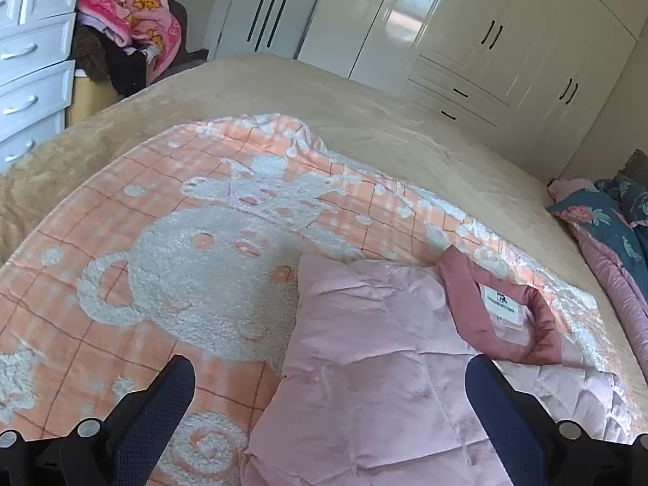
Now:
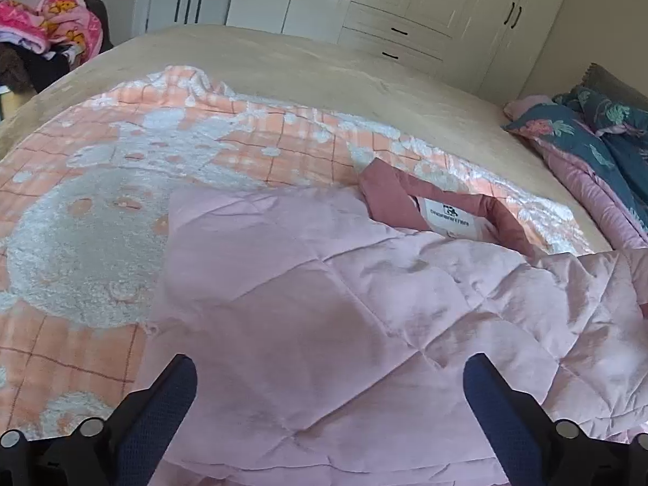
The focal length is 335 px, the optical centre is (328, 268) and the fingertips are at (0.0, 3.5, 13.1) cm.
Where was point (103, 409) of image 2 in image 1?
[233, 428]
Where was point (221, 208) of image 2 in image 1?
[349, 288]
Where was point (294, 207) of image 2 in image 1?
[406, 302]
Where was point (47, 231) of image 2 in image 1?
[171, 258]
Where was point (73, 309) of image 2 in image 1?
[204, 339]
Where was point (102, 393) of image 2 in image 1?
[233, 416]
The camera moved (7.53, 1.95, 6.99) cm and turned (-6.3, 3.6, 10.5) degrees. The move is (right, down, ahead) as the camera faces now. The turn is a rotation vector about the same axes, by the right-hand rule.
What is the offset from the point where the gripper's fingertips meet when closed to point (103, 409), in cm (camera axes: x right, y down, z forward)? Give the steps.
In image 1: (233, 428)
Lens distortion: too large to triangulate
Estimated depth ~ 15.6 cm
Right of the camera ~ -13.7 cm
Down from the camera ~ 8.6 cm
Offset = (right, down, depth) - fingertips = (-13.7, 8.6, 15.6) - (0.0, 3.5, 13.1) = (-13.7, 5.1, 2.5) cm
Is that point where the fingertips would close? no
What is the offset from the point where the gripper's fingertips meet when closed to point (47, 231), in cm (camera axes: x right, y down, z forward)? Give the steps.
In image 1: (171, 258)
Lens distortion: too large to triangulate
Estimated depth ~ 21.4 cm
Right of the camera ~ -24.6 cm
Down from the camera ~ -3.2 cm
Offset = (right, down, depth) - fingertips = (-24.6, -3.2, 21.4) - (0.0, 3.5, 13.1) = (-24.6, -6.7, 8.3) cm
Is that point where the fingertips would close? no
